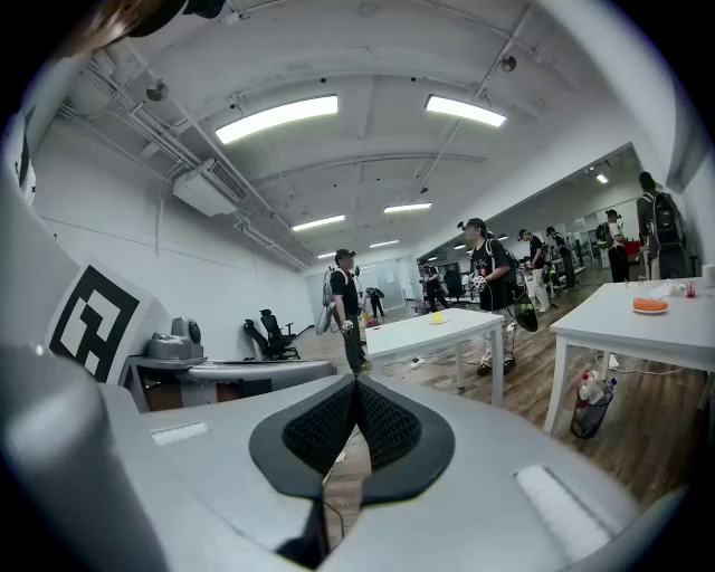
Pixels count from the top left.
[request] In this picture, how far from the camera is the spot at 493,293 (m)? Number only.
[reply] 1.34
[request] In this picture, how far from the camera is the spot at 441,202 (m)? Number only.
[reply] 4.58
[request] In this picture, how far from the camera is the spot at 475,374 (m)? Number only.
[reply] 1.34
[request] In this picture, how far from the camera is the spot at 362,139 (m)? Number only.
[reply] 2.09
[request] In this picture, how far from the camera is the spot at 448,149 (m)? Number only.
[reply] 2.39
